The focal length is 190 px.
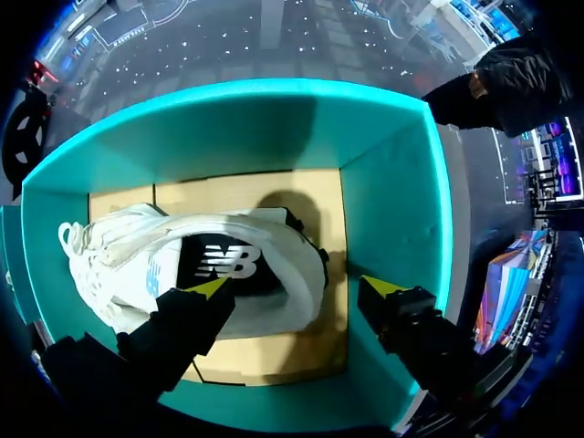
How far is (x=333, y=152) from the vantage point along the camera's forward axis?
0.494ft

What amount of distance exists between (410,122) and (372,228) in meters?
0.090

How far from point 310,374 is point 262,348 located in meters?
0.085

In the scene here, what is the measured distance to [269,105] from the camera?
0.245 feet

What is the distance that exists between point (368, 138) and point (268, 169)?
0.332ft

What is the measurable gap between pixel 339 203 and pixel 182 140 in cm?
16.3

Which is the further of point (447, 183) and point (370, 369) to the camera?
point (370, 369)

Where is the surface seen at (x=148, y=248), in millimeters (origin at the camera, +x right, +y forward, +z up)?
(-92, 93, -24)

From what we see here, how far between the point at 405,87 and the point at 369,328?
13.93 inches

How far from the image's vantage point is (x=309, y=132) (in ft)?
0.356

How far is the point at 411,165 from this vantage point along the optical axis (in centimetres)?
9.7

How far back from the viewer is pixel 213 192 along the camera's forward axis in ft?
0.610

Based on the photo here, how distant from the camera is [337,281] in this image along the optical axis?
8.02 inches

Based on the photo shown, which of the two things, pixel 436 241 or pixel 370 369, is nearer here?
pixel 436 241

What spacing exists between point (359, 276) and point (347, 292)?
0.040m

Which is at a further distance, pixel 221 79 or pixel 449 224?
pixel 221 79

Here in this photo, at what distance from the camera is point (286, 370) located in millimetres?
189

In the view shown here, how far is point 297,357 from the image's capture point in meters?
0.193

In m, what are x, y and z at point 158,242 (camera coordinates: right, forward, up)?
(-0.083, 0.094, -0.019)

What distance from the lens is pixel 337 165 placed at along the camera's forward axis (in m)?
0.191

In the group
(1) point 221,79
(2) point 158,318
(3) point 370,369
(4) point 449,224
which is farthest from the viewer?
(1) point 221,79

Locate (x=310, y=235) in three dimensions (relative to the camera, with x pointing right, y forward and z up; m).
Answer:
(0.015, 0.200, -0.027)

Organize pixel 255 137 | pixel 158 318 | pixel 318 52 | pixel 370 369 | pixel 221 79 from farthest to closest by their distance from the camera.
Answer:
pixel 318 52
pixel 221 79
pixel 370 369
pixel 255 137
pixel 158 318
